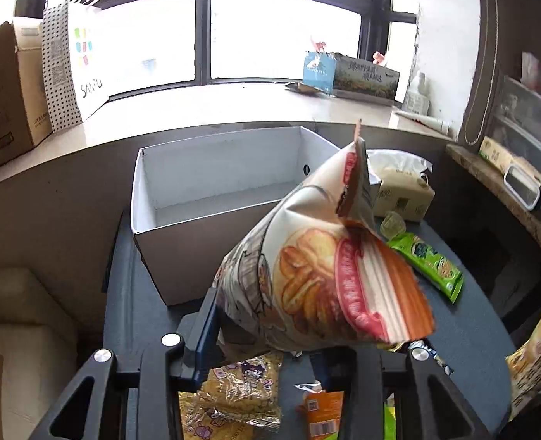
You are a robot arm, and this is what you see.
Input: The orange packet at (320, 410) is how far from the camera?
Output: 155 millimeters
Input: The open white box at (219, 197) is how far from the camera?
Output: 418 millimeters
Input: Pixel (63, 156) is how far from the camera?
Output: 299 millimeters
